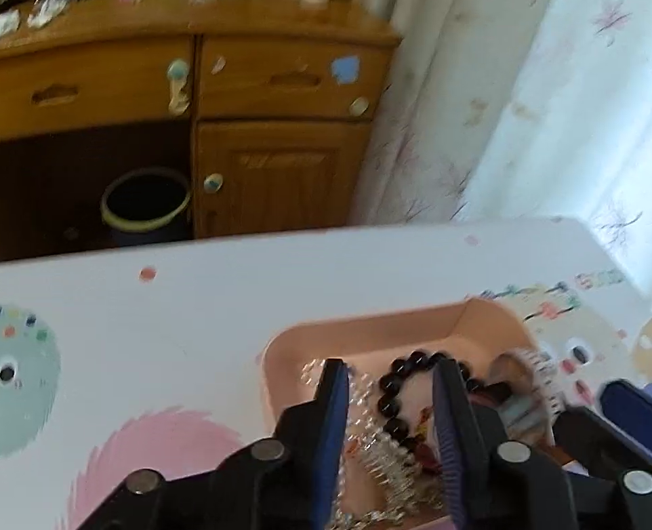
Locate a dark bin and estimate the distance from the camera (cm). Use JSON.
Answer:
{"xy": [144, 206], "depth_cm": 101.7}

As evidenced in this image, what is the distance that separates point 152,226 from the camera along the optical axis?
92.0 centimetres

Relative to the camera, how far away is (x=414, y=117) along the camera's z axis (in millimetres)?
672

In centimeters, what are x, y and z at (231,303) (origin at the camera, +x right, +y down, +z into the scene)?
(-6.9, 2.8, 29.7)

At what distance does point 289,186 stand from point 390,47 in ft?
1.11

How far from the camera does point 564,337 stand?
1.061 ft

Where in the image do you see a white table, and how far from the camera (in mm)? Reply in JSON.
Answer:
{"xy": [116, 323], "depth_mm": 267}

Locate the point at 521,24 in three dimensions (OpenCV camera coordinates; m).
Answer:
(0.231, -0.301, 0.412)

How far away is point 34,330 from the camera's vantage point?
0.813 ft

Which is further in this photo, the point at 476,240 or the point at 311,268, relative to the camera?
the point at 476,240

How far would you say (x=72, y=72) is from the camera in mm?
527

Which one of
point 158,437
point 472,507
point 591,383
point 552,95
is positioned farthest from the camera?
point 552,95

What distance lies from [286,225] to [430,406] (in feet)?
2.29

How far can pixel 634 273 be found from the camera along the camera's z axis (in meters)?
0.40

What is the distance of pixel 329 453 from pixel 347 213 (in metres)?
0.87

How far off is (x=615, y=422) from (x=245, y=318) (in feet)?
0.78

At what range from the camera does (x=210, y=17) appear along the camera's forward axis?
1.859 feet

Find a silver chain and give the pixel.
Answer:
(389, 468)

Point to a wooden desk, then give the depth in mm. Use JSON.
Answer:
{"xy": [131, 78], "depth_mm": 576}

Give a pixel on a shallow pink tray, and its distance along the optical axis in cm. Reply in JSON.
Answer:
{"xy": [374, 325], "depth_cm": 26.1}

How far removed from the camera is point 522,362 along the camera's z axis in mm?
237

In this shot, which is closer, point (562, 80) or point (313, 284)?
point (313, 284)
